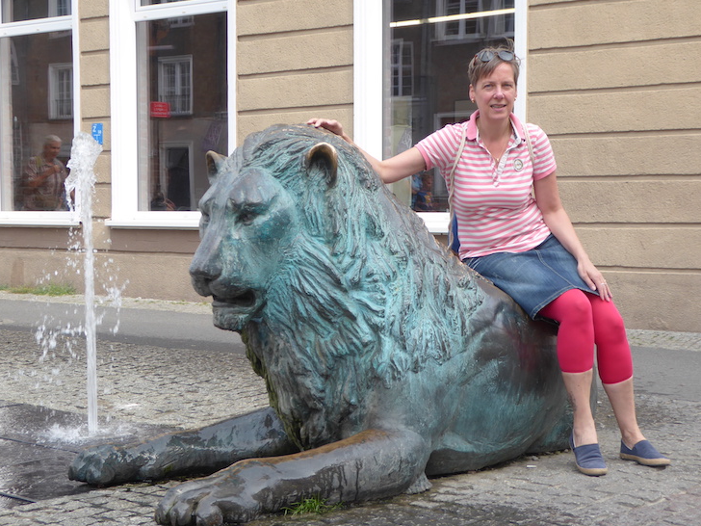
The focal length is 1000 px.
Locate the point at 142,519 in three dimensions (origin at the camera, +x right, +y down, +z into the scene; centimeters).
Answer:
(-65, 81, 315)

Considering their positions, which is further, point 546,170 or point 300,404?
point 546,170

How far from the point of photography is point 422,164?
4.11m

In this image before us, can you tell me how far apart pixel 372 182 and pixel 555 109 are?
5901mm

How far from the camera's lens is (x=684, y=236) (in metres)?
8.47

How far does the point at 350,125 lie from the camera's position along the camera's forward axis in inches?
408

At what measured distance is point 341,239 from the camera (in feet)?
10.8

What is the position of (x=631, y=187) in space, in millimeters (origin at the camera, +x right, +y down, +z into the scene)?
(2441, -657, 8691)

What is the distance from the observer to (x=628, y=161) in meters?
8.69

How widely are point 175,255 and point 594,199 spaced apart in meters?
4.85

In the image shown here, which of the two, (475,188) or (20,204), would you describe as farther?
(20,204)

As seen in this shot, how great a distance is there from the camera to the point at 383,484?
3.23m

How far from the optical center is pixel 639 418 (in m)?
5.03

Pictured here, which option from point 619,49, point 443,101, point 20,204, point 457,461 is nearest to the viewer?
point 457,461

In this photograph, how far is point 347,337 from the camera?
3.28m

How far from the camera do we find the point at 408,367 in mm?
3376

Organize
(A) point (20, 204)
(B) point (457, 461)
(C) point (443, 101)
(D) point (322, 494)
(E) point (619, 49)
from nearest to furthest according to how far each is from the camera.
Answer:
(D) point (322, 494) < (B) point (457, 461) < (E) point (619, 49) < (C) point (443, 101) < (A) point (20, 204)

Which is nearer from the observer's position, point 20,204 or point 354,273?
point 354,273

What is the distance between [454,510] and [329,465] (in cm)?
46

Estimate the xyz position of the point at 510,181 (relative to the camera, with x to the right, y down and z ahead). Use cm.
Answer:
(63, -32, 392)

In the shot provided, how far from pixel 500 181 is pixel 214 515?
1765 mm

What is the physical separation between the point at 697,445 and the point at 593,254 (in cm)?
467

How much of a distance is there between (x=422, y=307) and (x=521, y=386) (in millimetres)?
593
